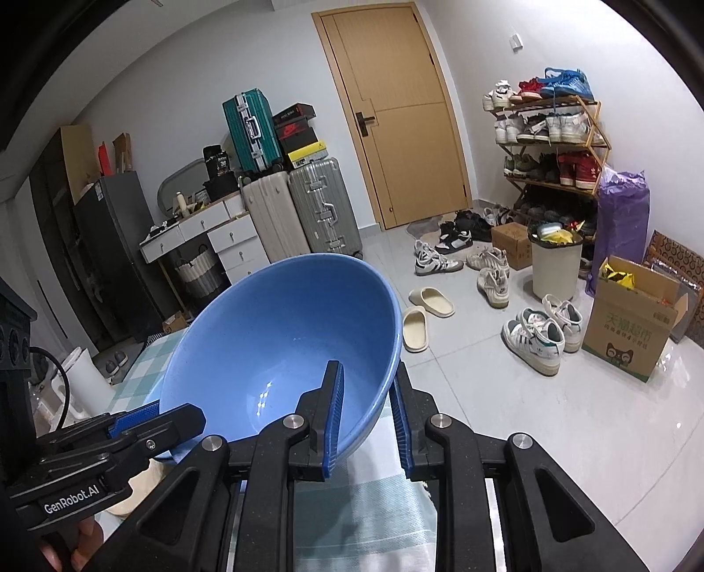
### Depth to pixel <448, 124>, please. Tell me briefly.
About 2.10 metres from the camera.

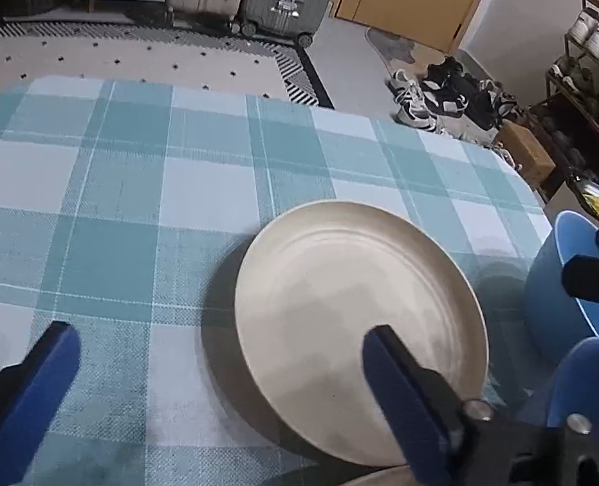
### Depth to pixel <264, 209>, please. Tell me briefly.
About 0.36 metres from the camera.

